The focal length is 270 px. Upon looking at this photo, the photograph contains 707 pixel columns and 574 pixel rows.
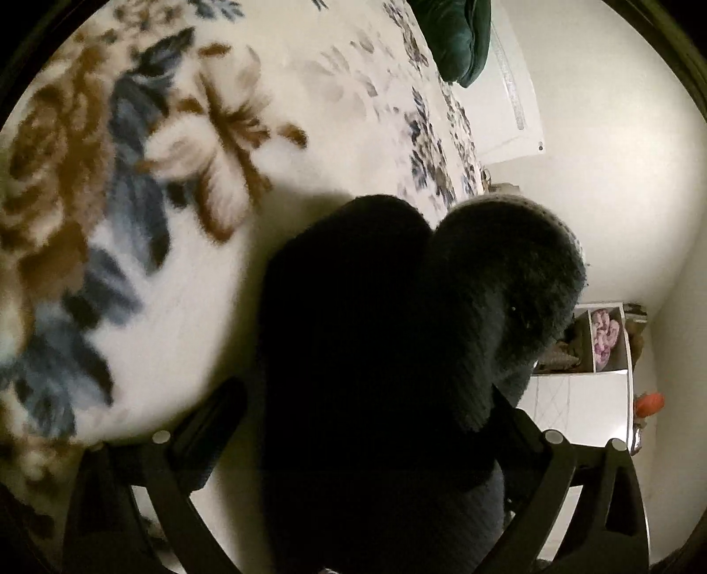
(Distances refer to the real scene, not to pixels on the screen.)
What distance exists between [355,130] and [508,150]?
5.581 feet

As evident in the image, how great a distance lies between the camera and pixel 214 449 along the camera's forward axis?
6.3cm

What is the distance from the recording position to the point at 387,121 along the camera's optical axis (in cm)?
18.4

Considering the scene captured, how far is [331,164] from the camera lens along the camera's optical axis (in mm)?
120

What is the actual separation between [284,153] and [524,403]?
280.3 cm

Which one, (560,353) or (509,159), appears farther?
(560,353)

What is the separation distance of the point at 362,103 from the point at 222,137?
0.414 ft

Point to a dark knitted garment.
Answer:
[397, 335]

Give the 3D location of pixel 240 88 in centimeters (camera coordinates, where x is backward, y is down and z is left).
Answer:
(-7.2, -7.9, 4.3)

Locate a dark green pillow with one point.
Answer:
[459, 39]

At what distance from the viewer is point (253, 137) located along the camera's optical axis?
8.0 centimetres

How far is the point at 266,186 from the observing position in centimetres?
8.8

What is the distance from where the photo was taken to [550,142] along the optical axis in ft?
3.756

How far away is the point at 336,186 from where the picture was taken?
124 millimetres

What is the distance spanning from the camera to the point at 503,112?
108.5 cm

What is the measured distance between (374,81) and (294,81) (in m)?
0.117

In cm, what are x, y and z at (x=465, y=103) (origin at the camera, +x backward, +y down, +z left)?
(-110.9, -108.3, -61.3)

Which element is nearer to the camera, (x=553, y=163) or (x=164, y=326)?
(x=164, y=326)

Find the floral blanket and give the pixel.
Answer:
[132, 220]
